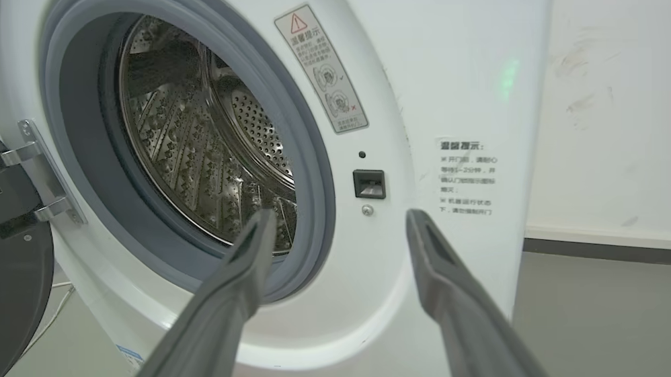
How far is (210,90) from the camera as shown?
71.8cm

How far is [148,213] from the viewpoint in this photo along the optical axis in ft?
1.478

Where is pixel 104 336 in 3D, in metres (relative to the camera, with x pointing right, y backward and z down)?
(-0.581, -0.803, 0.372)

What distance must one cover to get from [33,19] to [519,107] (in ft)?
1.336

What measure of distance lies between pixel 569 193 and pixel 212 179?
781 mm

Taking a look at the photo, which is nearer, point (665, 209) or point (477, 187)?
point (477, 187)

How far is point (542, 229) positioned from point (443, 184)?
0.748 meters

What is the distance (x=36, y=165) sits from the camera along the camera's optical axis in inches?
15.59

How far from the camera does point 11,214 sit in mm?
369

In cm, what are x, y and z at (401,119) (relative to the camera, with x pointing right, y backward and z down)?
(3.8, -19.2, -4.0)

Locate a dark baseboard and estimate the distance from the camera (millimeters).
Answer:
(646, 255), 717 millimeters

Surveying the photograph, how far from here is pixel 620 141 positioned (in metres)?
0.646

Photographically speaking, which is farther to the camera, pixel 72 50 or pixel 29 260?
pixel 29 260

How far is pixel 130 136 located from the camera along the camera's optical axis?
44.8cm

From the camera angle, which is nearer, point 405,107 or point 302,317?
point 405,107

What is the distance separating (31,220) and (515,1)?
1.716 ft

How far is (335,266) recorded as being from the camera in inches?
11.61

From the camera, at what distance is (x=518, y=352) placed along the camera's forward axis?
2.47 inches
